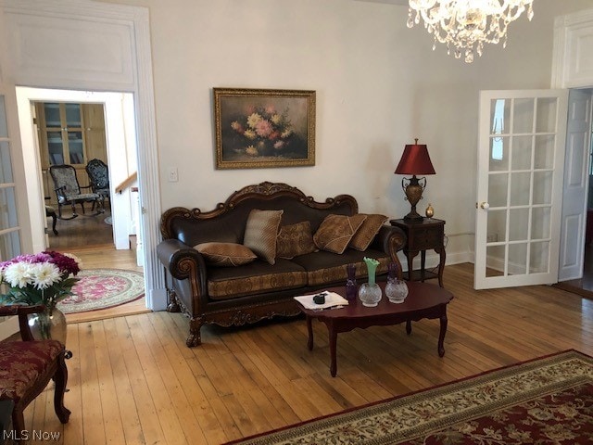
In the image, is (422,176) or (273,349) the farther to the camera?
(422,176)

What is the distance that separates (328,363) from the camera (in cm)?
313

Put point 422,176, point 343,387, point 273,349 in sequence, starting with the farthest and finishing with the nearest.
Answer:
point 422,176 > point 273,349 > point 343,387

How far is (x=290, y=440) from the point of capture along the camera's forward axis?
2309mm

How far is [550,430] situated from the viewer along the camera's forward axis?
237cm

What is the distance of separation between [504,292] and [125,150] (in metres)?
5.31

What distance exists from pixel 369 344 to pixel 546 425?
1.27m

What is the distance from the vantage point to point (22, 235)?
3.65m

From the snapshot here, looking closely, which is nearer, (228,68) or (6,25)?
(6,25)

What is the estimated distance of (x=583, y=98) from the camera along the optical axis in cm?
458

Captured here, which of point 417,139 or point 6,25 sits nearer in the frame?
point 6,25

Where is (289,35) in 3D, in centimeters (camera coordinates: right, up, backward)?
(-6, 172, -436)

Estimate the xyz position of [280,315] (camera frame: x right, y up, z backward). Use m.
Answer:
(-0.13, -0.74, -3.76)

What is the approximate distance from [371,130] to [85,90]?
2697 mm

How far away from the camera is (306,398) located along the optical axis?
2.71 metres

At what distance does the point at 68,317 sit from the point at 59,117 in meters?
7.77

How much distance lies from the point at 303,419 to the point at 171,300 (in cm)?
202

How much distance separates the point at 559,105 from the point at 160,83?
12.0ft

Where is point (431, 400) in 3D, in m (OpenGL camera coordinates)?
(0.76, -1.00, -2.65)

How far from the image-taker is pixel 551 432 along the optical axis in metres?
2.36

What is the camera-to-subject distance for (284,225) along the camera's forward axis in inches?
168

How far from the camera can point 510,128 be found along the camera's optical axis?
439 cm

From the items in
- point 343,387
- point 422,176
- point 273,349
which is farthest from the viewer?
point 422,176
